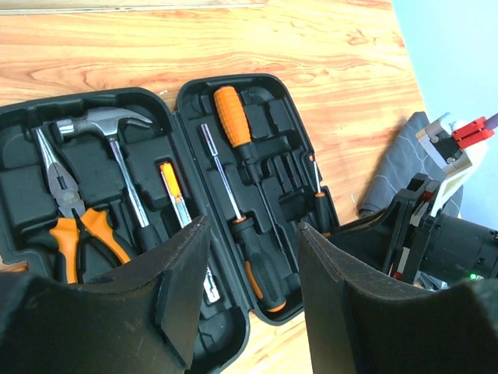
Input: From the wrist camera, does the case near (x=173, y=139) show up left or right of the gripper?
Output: left
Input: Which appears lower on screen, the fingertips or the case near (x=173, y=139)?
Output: the fingertips
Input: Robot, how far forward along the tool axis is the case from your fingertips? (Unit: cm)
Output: 12.4
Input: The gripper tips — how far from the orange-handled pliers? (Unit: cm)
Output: 16.4
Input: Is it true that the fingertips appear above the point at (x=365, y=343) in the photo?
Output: yes
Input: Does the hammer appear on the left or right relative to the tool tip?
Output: left
